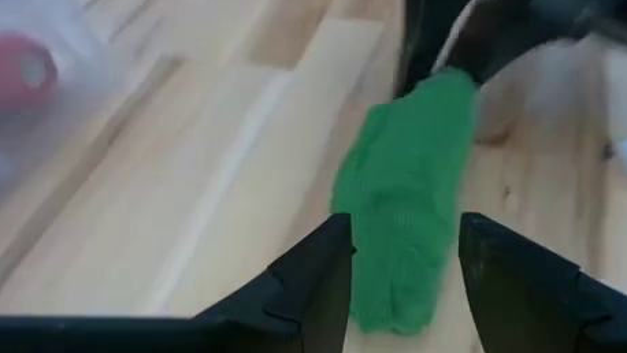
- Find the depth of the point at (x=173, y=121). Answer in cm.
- Approximately 24.4 centimetres.
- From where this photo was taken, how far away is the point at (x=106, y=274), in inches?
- It's roughly 7.6 inches from the lens.
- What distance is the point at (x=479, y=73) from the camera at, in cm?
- I'd say 18.9 centimetres.
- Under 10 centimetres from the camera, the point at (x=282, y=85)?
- No.
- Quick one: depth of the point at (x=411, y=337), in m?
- It's about 0.164 metres away.
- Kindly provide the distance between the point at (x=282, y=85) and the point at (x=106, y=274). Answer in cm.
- The distance is about 12.8 centimetres.
